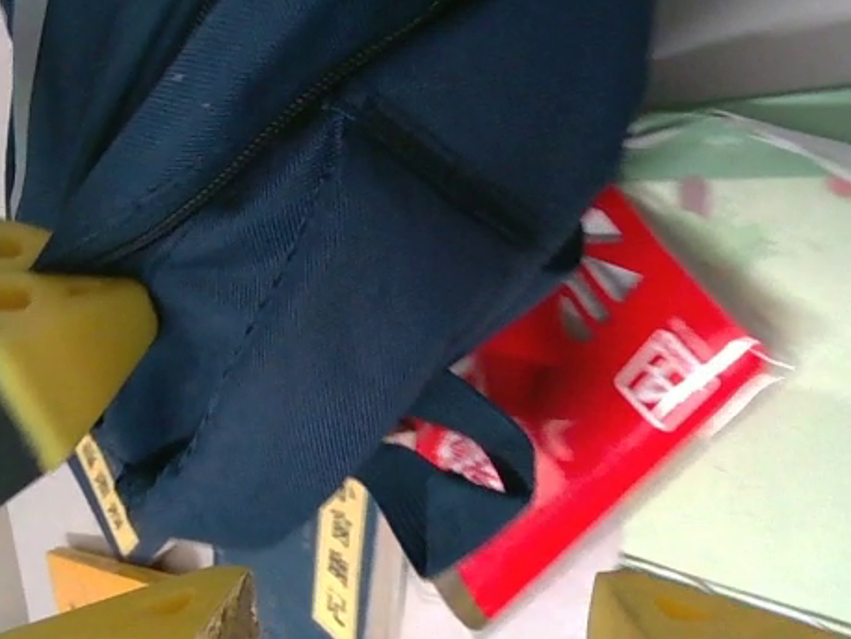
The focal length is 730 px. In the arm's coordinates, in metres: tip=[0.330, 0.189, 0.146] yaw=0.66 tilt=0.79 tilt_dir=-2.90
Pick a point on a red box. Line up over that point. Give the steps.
Red box: at (619, 379)
Where the gripper would land: (737, 423)
Offset right in the image: about -0.029 m
Offset up in the image: about 0.007 m
Image right, in the arm's axes = (cos(yaw), sin(yaw)) = (cos(0.66), sin(0.66)) = (0.790, 0.613)
Image up, in the arm's axes = (-sin(yaw), cos(yaw)) = (-0.613, 0.790)
Move = offset right * image right + offset up * image up = -0.029 * (0.790, 0.613) + 0.007 * (-0.613, 0.790) = (-0.027, -0.012) m
New position = tip + move = (0.330, 0.189) + (-0.027, -0.012) = (0.303, 0.177) m
Distance to move = sqrt((-0.027)^2 + (-0.012)^2) = 0.030 m
Lined up before moving (within 0.02 m)? 0.030 >= 0.02, so no
